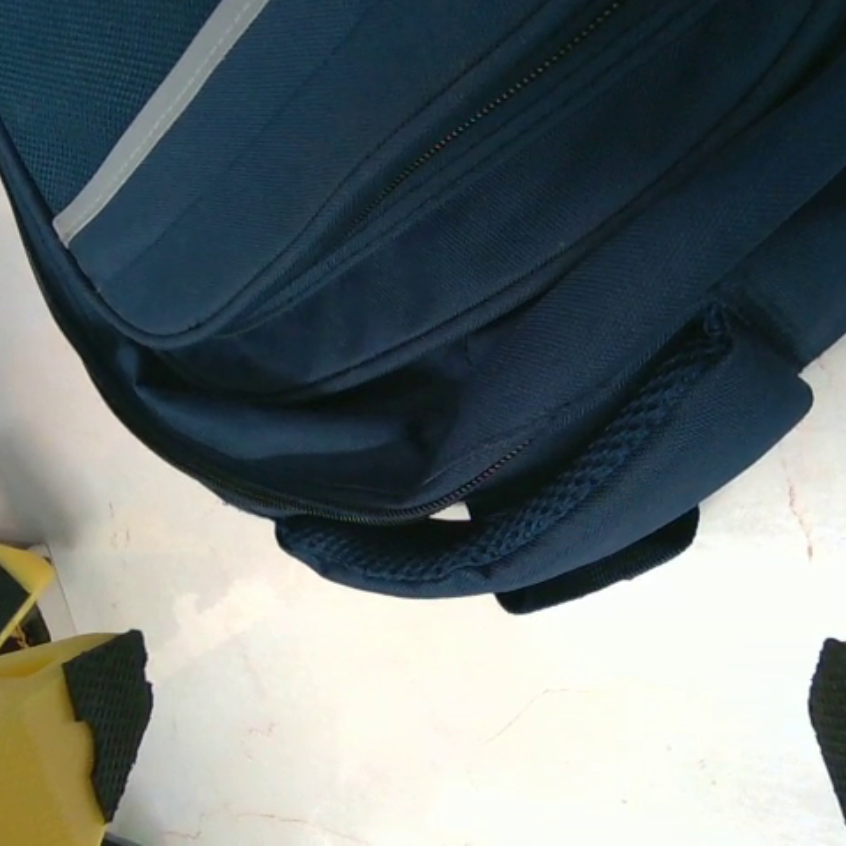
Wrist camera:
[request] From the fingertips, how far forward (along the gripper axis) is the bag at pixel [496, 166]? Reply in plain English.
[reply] Looks like 0.080 m.
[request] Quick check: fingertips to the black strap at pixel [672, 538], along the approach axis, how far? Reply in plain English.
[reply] About 0.072 m, forward only.
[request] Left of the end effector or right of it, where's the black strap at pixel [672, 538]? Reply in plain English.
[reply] That's right.
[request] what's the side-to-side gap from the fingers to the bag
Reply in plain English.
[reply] Around 0.003 m right.
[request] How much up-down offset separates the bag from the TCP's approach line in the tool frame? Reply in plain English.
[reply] Just 0.056 m up.
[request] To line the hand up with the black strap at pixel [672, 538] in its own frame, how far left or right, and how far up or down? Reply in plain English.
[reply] Go 0.048 m right and 0.030 m down.
